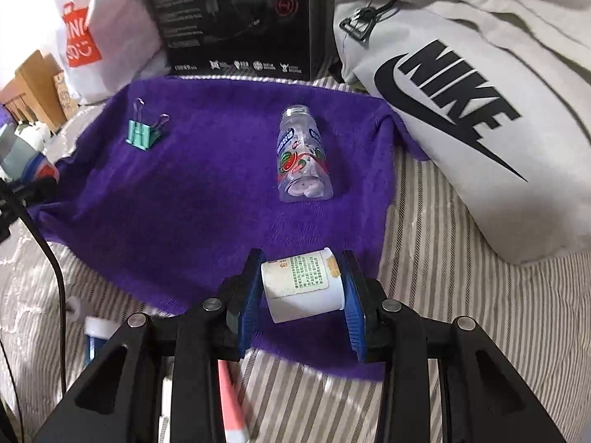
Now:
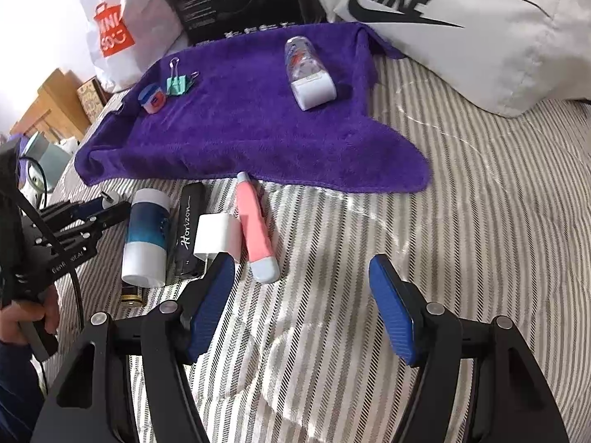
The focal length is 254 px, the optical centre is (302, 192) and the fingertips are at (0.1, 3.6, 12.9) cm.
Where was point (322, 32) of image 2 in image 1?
[333, 103]
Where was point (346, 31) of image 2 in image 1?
[365, 111]
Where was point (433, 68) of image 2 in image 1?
[464, 199]
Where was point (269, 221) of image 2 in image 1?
[238, 387]
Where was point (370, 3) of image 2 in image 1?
[411, 86]
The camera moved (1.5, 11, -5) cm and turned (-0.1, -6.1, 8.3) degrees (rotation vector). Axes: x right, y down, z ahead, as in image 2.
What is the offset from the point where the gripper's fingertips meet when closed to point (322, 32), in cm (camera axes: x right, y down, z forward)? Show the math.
Same point in image 1: (333, 103)
Lens distortion: too large to triangulate
Depth by eye ≈ 26.3 cm
Right of the camera ≈ 2.5 cm
Down from the camera ≈ -19.4 cm
Offset = (right, down, depth) - fingertips = (2.5, -19.4, 26.3) - (0.1, 3.6, 12.9) = (2.4, -23.0, 13.4) cm
Would closing now pinch that exact spot? no
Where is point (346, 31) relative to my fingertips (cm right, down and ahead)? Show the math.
Same point in image 1: (365, 111)
Lens distortion: too large to triangulate
Depth by eye ≈ 25.1 cm
Right of the camera ≈ 5.1 cm
Down from the camera ≈ -18.8 cm
Offset = (right, down, depth) - fingertips = (5.1, -18.8, 25.1) - (0.1, 3.6, 12.9) = (5.0, -22.4, 12.2) cm
Would closing now pinch that exact spot? no
